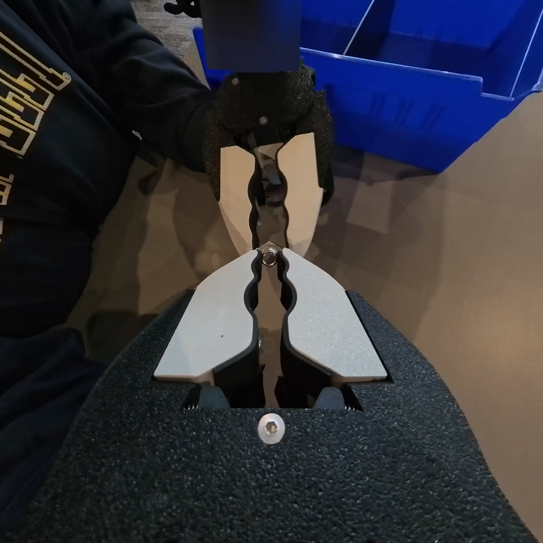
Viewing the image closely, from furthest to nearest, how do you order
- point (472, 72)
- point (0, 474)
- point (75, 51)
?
point (472, 72) > point (75, 51) > point (0, 474)

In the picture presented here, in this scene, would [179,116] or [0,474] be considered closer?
[0,474]

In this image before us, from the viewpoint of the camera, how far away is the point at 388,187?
0.254 metres

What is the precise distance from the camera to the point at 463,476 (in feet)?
0.146

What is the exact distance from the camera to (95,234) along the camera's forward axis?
28.6 cm

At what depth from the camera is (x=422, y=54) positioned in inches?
11.37

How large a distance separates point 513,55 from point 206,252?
34.7 cm

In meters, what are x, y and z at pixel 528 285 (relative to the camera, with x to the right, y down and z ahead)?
(0.237, 0.013, 0.210)

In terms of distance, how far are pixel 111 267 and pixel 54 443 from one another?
180mm

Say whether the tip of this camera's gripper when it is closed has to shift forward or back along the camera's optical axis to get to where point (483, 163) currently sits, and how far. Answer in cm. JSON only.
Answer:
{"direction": "forward", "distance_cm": 10.2}

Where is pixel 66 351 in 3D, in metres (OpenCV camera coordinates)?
(-0.189, 0.074, 0.210)

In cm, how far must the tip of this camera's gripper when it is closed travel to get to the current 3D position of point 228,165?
7.6

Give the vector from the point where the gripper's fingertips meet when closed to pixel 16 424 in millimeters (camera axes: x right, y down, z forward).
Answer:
(-167, 111, 7)

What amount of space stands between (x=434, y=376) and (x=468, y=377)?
0.652ft

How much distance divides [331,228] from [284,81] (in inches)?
5.43

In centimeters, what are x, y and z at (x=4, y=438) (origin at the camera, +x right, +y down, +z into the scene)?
(-16.6, 10.4, 14.2)

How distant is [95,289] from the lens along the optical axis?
0.274 meters

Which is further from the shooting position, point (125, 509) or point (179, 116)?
point (179, 116)

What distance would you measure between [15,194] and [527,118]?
20.05 inches

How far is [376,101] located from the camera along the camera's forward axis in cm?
20.0

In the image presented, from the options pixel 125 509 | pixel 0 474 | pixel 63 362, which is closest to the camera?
pixel 125 509

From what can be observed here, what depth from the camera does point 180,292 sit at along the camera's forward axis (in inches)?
10.15

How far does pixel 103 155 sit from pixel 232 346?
0.935 feet

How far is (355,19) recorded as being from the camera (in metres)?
0.307

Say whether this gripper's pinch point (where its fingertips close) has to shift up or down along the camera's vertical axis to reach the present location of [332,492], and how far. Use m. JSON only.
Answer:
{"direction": "down", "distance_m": 0.049}

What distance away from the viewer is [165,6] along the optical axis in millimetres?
1111
